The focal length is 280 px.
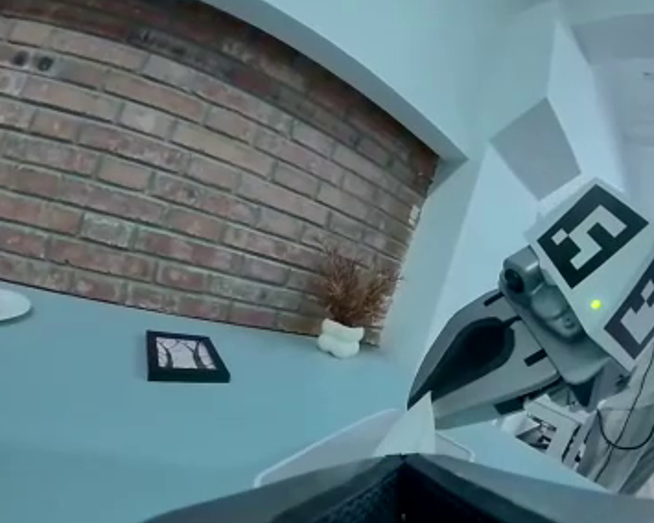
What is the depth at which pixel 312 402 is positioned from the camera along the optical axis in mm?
391

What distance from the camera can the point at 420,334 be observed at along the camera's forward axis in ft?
2.45

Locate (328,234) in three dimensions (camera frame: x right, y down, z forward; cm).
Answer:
(0.4, -7.3, 77.4)

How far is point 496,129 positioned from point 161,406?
99.1 centimetres

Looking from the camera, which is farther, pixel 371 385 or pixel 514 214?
pixel 514 214

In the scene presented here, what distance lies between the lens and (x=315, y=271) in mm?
770

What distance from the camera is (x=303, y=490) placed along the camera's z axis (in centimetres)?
6.2

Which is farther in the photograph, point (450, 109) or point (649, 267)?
point (450, 109)

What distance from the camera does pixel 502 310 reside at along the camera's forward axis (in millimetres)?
168

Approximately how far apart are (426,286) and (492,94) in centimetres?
67.1

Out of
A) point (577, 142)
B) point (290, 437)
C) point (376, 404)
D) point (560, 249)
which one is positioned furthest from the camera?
point (577, 142)

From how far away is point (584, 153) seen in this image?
766 millimetres

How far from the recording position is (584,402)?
110 mm

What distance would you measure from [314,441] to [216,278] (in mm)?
470

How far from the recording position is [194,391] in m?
0.34

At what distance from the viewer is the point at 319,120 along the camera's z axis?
72.3 cm

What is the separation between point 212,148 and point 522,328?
0.68 meters

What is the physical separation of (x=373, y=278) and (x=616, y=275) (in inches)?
23.11

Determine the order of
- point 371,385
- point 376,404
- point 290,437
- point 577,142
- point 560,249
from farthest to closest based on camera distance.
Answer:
1. point 577,142
2. point 371,385
3. point 376,404
4. point 290,437
5. point 560,249

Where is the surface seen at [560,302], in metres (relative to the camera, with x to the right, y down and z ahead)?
(0.130, 0.018, 0.121)

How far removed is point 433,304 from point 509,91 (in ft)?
2.36

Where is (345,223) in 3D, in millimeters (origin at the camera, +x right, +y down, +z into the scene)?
(50, -106, 793)

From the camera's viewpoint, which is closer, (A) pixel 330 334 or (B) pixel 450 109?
(A) pixel 330 334
